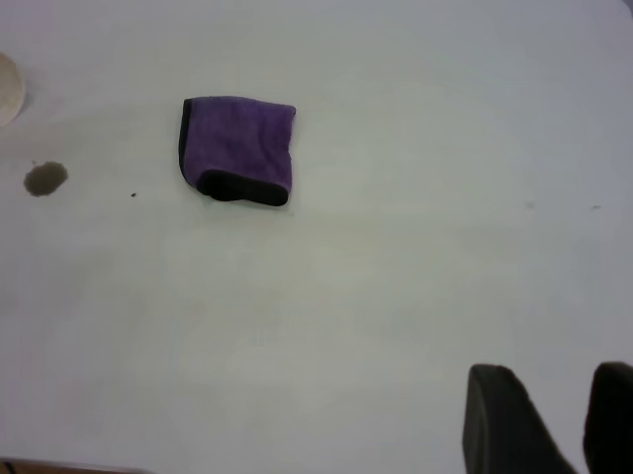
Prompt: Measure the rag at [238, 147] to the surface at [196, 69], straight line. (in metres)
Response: About 0.123 metres.

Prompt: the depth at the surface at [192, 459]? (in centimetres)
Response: Roughly 44.7 centimetres from the viewpoint.

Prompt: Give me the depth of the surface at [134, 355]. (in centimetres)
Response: 48.7 centimetres, roughly.

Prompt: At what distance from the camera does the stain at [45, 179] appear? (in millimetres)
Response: That's 576 millimetres.

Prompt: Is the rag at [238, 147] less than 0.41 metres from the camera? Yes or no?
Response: no

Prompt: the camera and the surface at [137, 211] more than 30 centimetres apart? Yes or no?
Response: yes

